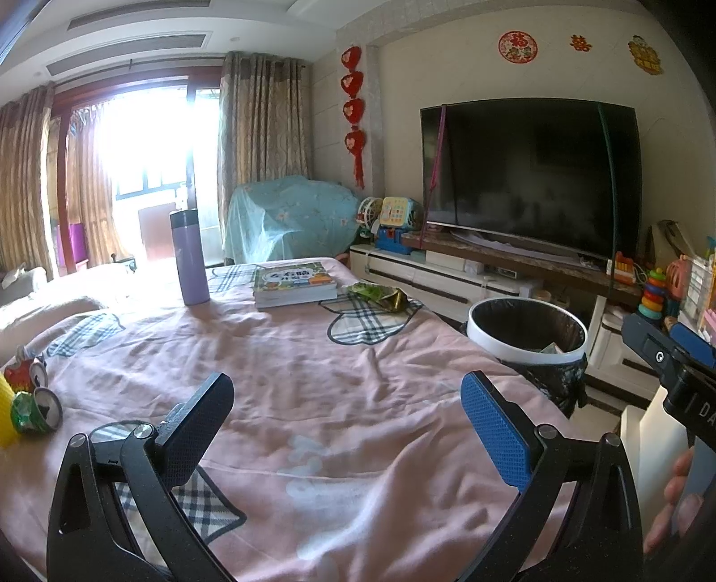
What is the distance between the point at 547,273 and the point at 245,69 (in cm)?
287.1

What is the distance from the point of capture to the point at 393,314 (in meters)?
0.45

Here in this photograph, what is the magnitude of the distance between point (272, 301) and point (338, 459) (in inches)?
13.72

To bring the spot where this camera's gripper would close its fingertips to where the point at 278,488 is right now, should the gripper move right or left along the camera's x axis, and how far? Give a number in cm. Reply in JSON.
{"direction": "left", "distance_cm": 5.0}

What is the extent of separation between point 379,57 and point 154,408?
8.121 ft

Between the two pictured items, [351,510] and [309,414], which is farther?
[309,414]

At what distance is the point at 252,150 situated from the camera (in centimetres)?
222.1

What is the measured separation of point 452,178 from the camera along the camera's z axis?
1.36 m

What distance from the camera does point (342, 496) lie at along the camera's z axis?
6.42 inches

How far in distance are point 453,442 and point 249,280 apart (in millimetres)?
569

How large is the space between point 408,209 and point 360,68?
1.30 meters

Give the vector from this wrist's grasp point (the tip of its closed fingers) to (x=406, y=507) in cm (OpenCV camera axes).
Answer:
(4.4, 11.5, 1.9)

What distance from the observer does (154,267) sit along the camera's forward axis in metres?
2.95

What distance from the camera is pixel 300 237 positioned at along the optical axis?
1722 mm

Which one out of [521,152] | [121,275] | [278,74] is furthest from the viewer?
[278,74]

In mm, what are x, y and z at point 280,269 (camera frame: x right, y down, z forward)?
(-148, -58, 627)

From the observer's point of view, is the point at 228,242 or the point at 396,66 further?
the point at 228,242

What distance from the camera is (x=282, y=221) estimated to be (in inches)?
71.06

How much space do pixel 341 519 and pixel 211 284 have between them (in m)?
0.62

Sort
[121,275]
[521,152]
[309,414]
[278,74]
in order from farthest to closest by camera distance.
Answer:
[278,74]
[121,275]
[521,152]
[309,414]

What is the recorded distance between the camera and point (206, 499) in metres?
0.15

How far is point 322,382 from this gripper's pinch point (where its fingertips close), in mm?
182

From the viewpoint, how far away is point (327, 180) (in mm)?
2475

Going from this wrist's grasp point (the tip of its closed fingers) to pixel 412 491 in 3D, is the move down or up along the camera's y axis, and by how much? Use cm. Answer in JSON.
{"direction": "down", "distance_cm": 11.1}

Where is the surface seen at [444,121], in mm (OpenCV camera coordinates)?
(549, -950, 1226)

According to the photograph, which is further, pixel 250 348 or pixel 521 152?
pixel 521 152

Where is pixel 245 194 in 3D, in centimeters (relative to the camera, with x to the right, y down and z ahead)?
(-81.5, -82.0, 206.7)
